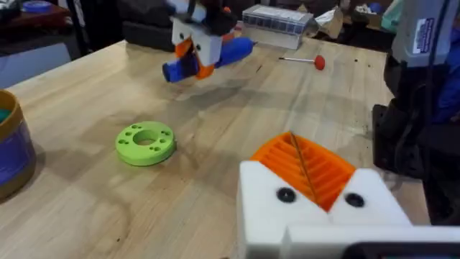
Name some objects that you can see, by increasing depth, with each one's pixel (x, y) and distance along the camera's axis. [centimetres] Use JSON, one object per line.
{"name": "purple and yellow container", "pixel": [17, 153], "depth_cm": 31.2}
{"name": "green plastic ring", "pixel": [144, 143], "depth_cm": 41.9}
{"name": "red screwdriver", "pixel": [319, 62], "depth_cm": 70.0}

